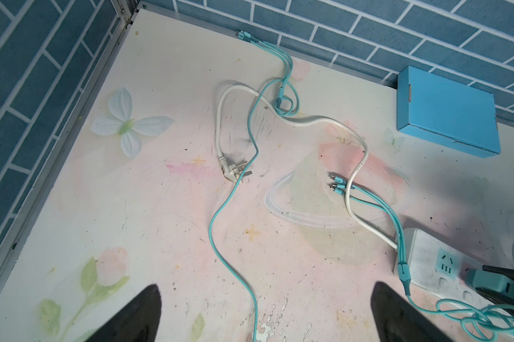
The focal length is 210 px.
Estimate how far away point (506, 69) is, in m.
0.392
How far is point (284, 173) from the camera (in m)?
0.355
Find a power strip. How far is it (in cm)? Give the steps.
Position in the image: (439, 265)
Endpoints: (432, 293), (457, 250)
Span in pixels = √((457 − 432)² + (293 − 250)²) = 50 px
True span ≈ 7.7 cm
Distance = focal length × true span ÷ span in pixels = 210 × 7.7 ÷ 50 = 32.3 cm
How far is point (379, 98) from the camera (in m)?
0.432
